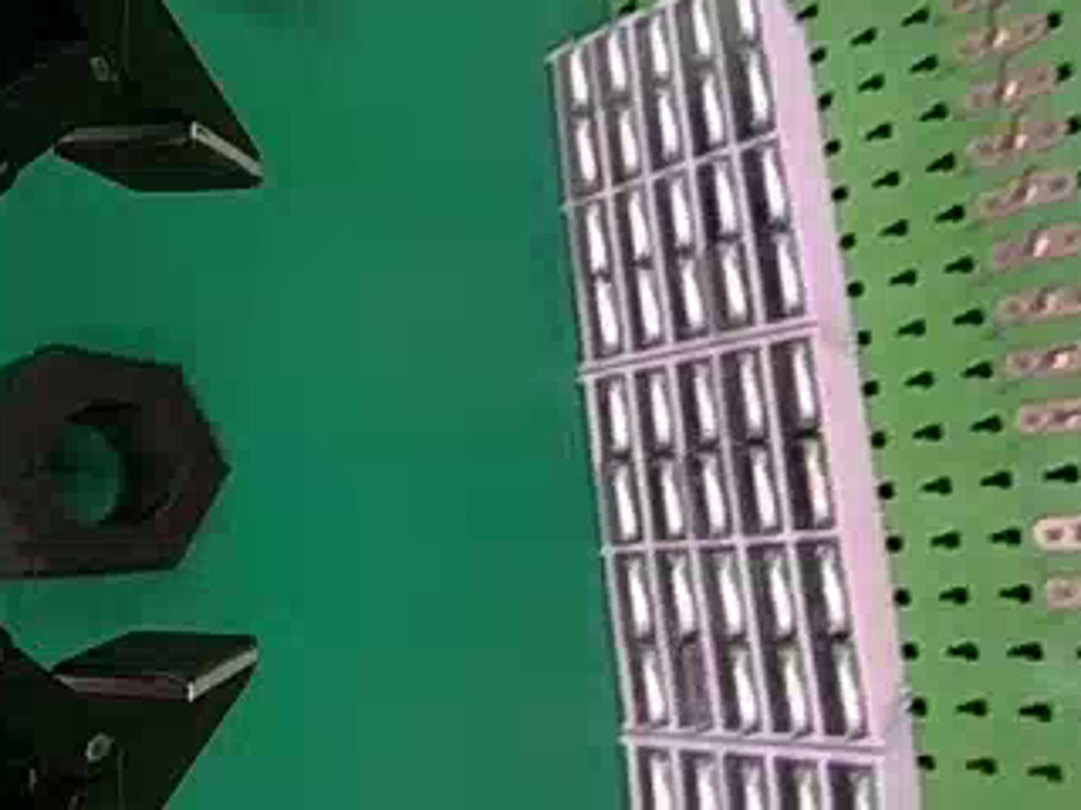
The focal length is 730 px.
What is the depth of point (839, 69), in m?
0.730
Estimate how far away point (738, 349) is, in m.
0.612
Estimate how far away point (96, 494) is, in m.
0.319
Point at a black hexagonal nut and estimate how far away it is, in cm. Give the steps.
Position in the image: (113, 396)
Endpoints: (103, 356), (103, 572)
Apparent size = 572 - 356 = 216 px
Actual size ≈ 8.3 cm
Depth = focal length × actual size / apparent size = 730 × 8.3 / 216 = 28.1 cm
